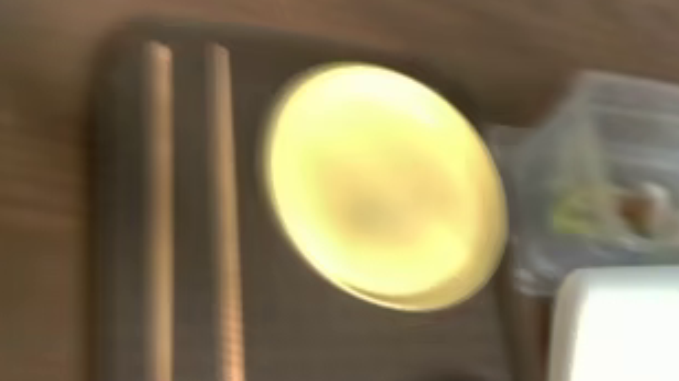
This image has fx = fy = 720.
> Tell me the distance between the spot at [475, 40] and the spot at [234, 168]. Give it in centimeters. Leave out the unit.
26.7
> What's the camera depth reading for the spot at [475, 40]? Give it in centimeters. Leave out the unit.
63.2
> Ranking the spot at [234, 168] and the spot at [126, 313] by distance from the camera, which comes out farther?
spot at [234, 168]
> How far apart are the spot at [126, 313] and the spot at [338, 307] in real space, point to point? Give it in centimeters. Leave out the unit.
13.8
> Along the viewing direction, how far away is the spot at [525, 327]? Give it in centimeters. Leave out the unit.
52.7
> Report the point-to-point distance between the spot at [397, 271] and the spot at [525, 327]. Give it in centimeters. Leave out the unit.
10.7
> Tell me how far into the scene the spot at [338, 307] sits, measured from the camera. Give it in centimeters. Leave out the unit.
47.1
